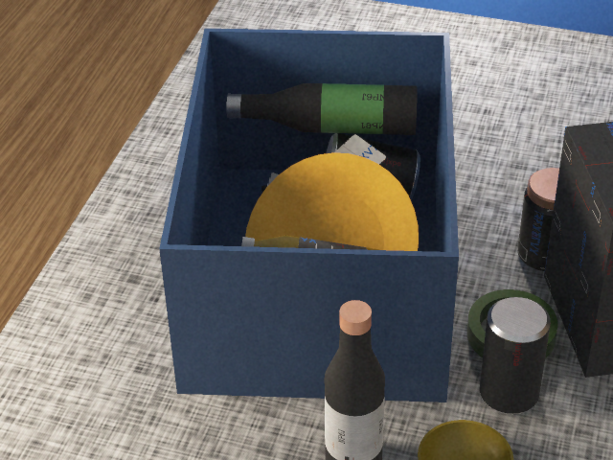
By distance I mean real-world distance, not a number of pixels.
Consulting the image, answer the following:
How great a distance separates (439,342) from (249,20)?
0.810 m

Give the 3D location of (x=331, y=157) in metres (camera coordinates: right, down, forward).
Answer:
(0.029, -0.082, 1.498)

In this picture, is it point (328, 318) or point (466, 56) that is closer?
point (328, 318)

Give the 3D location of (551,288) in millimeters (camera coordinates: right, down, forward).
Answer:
(292, 70, 1581)

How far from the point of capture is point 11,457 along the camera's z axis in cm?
141.4

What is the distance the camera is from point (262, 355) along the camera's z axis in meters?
1.427

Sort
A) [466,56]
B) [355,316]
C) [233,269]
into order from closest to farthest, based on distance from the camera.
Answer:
[355,316]
[233,269]
[466,56]

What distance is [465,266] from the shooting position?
1623mm

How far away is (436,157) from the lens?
1729 mm

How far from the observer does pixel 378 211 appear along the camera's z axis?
4.854ft

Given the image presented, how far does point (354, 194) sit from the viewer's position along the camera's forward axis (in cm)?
149.4

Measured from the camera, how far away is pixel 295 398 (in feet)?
4.823

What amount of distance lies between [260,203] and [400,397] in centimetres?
27.2

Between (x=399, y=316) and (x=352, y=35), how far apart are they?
40.7 cm

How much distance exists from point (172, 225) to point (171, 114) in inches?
20.44

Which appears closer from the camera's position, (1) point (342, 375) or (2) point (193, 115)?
(1) point (342, 375)

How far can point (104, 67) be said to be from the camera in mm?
3313
